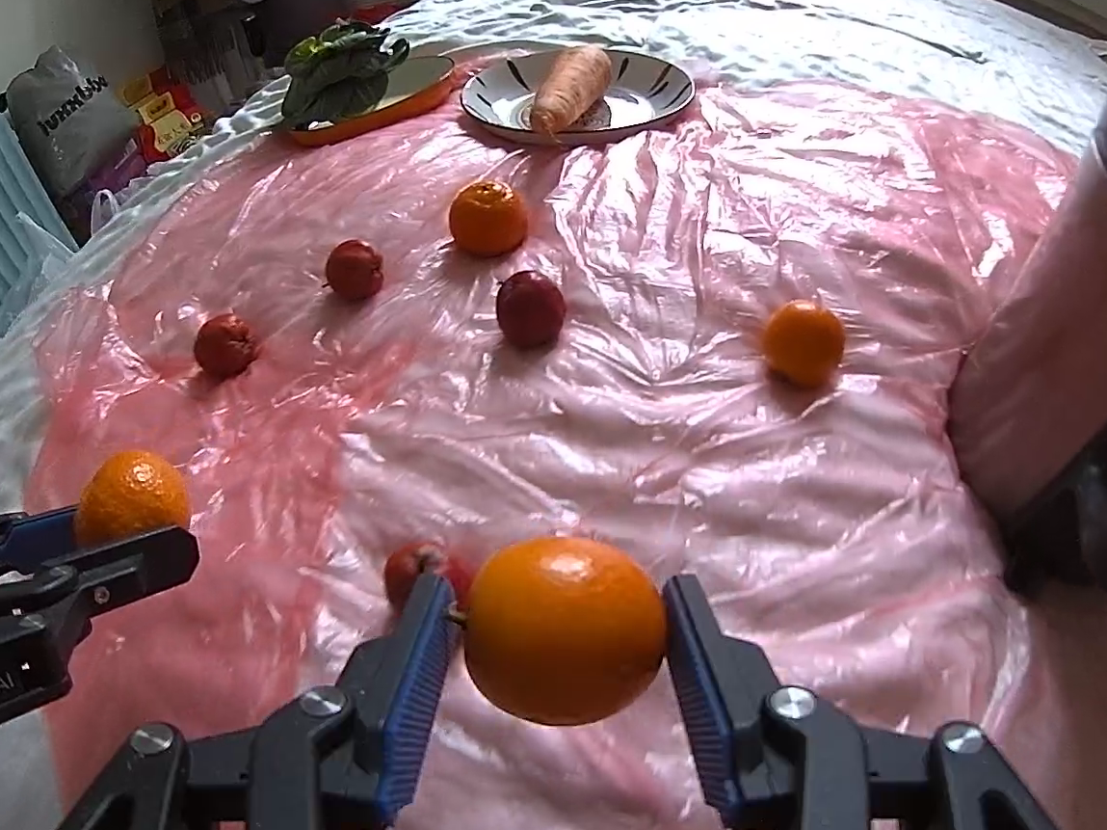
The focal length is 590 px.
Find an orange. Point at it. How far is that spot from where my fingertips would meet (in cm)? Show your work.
Where the fingertips would meet: pixel (561, 598), depth ≈ 12.9 cm
Orange: pixel (566, 630), depth ≈ 10.2 cm
Forward = object depth − fingertip depth = 10.2 − 12.9 = -2.7 cm
Right of the fingertips ≈ 0.1 cm
Down from the fingertips ≈ -0.2 cm
Straight-line distance = √(forward² + right² + down²) = √((-2.7)² + 0.1² + (-0.2)²) = 2.7 cm
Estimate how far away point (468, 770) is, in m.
0.155
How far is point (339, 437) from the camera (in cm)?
24.4
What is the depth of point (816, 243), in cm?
29.0
